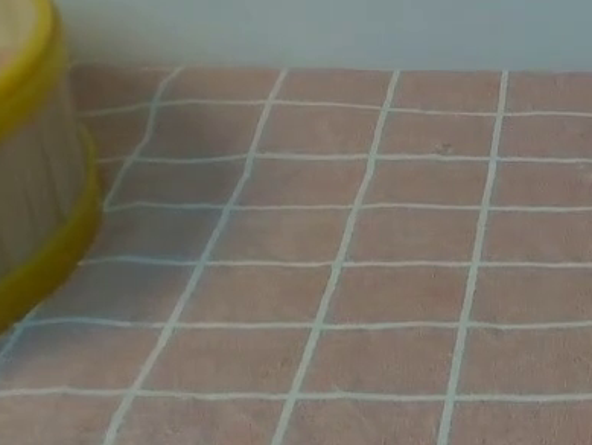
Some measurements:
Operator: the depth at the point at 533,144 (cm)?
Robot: Approximately 54.4 cm.
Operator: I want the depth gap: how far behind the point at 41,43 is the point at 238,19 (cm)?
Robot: Approximately 16.6 cm.
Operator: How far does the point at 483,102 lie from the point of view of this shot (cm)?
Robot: Approximately 58.5 cm.
